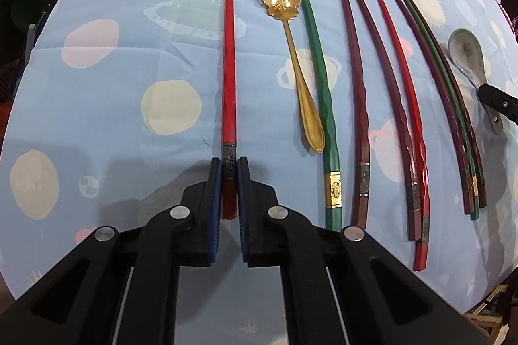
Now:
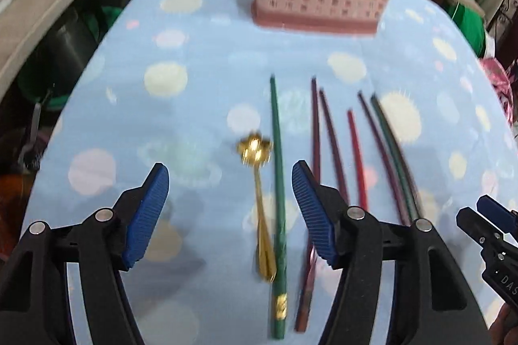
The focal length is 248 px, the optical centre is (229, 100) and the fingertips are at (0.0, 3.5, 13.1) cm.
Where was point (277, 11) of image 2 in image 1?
out of view
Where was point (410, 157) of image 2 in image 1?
[440, 40]
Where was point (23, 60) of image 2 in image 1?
out of view
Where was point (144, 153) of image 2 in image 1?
[153, 12]
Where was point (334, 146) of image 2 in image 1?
[365, 12]
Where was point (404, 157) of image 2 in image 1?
[434, 37]
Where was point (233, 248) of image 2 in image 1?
[268, 108]
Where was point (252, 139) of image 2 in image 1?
out of view
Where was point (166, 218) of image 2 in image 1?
[184, 77]
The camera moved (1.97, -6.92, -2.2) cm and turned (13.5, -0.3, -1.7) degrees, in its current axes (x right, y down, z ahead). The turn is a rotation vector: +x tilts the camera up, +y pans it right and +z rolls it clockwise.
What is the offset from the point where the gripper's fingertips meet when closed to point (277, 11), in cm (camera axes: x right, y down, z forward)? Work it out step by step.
Match in image 1: out of view, so can't triangulate
Depth ~ 28.4 cm
Right of the camera ~ 5.8 cm
Down from the camera ~ -10.8 cm
From the fingertips = (right, down, depth) - fingertips = (5.8, -10.8, 28.4) - (0.0, 3.5, 13.1) = (5.8, -14.3, 15.3) cm
Between the fingers? no
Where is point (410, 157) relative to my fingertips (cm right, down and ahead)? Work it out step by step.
Match in image 1: (440, 40)
Lens distortion: too large to triangulate
Depth ~ 19.7 cm
Right of the camera ~ 18.5 cm
Down from the camera ~ 5.8 cm
From the fingertips = (right, down, depth) - fingertips = (18.5, 5.8, 19.7) - (0.0, 3.5, 13.1) = (18.5, 2.3, 6.6) cm
Between the fingers? no
